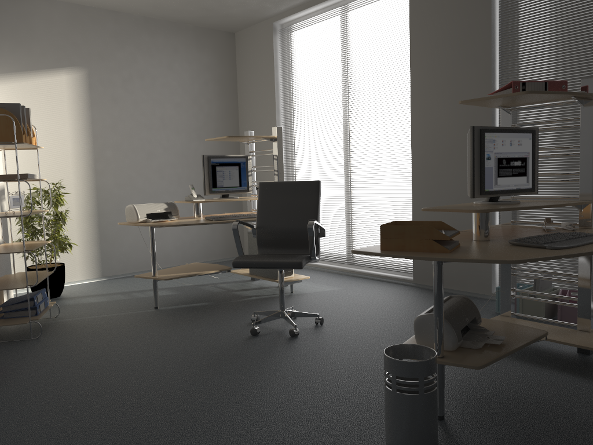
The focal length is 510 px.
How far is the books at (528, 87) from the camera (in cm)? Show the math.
Edge pixels: (489, 94), (567, 90)
Actual span ~ 43.8 cm
Span in pixels = sqrt((567 - 489)**2 + (94 - 90)**2) = 78 px
Distance from the camera = focal length * actual span / span in pixels = 510 * 43.8 / 78 = 286.4 cm
